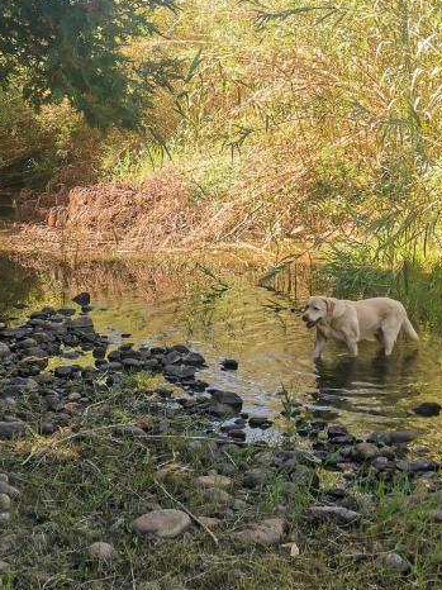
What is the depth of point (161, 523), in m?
3.09
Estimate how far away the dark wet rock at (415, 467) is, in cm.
388.5
